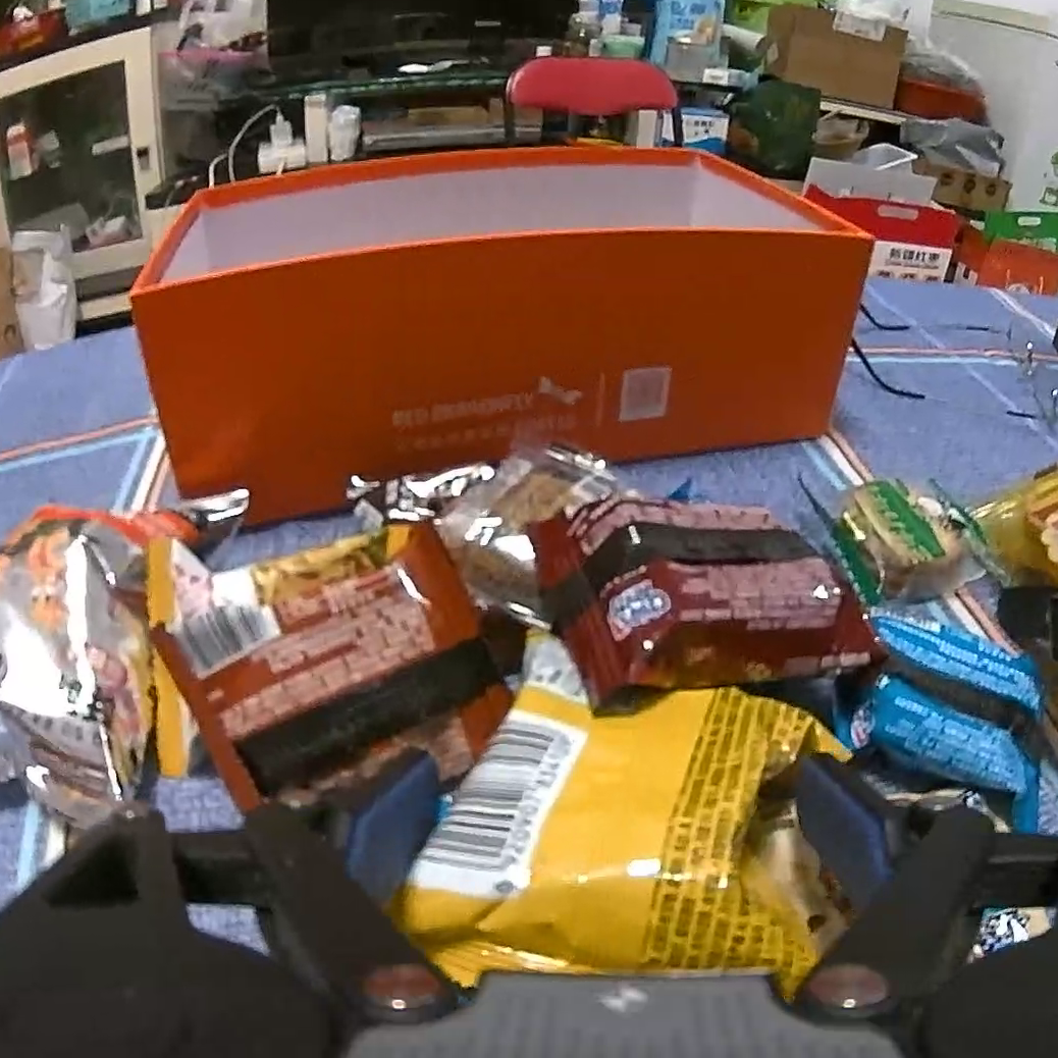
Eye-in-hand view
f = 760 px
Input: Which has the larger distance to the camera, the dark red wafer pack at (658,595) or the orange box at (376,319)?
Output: The orange box
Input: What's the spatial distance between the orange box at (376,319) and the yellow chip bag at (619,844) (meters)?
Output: 0.191 meters
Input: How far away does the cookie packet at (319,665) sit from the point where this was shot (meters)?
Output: 0.174 meters
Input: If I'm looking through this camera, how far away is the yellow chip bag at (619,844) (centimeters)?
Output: 12.8 centimeters
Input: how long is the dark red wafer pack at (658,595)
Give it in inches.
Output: 3.0 inches
